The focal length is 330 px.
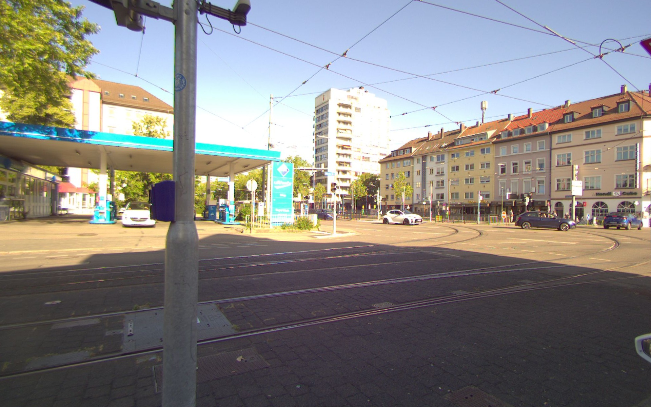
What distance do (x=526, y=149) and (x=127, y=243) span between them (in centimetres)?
6274

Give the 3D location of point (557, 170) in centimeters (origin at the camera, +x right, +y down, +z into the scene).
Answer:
(3698, -546, 5380)

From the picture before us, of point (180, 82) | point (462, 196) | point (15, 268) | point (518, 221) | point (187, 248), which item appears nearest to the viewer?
point (180, 82)

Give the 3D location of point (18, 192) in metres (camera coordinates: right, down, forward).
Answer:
(-23.14, -1.00, 24.98)

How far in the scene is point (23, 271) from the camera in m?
6.61

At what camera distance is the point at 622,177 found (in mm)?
46646

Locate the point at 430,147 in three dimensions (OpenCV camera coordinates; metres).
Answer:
(23.60, -13.12, 77.23)

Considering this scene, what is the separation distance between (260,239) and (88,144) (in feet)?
45.1

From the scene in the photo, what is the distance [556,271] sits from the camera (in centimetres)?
747

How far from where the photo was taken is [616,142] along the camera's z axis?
155 feet

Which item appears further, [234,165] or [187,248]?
[234,165]

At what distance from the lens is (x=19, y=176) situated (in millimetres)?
24848

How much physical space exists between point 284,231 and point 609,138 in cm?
5332

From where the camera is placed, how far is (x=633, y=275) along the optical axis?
721cm

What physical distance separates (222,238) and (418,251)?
28.0 ft

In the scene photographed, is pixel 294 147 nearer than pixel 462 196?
Yes

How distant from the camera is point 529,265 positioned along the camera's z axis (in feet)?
27.2

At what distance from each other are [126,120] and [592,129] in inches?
2875

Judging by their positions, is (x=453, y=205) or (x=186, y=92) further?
(x=453, y=205)

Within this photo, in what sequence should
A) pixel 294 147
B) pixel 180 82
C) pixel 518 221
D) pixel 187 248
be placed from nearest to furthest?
pixel 180 82, pixel 187 248, pixel 518 221, pixel 294 147

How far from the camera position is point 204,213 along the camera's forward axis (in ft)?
106

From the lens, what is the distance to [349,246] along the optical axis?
11321 millimetres

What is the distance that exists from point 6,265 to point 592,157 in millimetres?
63624
